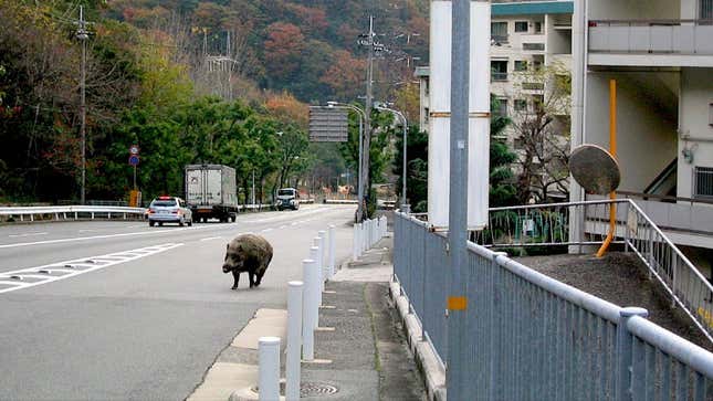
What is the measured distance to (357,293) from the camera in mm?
19250

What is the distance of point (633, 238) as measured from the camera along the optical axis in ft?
64.0

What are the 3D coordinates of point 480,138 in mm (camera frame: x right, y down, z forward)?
(879, -440, 7352)

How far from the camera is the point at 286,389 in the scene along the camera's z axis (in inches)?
337

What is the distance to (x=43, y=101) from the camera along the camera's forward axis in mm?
56844

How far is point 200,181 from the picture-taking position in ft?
208

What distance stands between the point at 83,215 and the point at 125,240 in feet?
78.0

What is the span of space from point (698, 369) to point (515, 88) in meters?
55.8

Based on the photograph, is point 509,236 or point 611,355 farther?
point 509,236

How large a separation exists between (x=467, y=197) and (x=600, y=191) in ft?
46.4

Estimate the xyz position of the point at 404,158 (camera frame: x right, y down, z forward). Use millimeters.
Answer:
(2573, -2274, 56031)

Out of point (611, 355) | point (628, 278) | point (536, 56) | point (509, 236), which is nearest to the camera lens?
point (611, 355)

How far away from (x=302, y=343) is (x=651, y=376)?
28.1 feet

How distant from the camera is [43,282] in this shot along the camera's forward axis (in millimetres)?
19156

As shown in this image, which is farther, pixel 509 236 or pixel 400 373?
pixel 509 236

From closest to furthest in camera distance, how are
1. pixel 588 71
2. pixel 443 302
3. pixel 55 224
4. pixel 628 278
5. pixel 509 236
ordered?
pixel 443 302, pixel 628 278, pixel 509 236, pixel 588 71, pixel 55 224

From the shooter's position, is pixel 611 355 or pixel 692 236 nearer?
pixel 611 355

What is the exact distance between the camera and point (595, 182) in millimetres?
20031

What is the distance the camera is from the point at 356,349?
479 inches

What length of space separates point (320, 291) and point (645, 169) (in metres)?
16.0

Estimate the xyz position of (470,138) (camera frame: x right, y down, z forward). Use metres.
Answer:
(0.81, -0.44, 7.35)

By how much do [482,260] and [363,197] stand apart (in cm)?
5165

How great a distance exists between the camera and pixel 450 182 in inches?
268
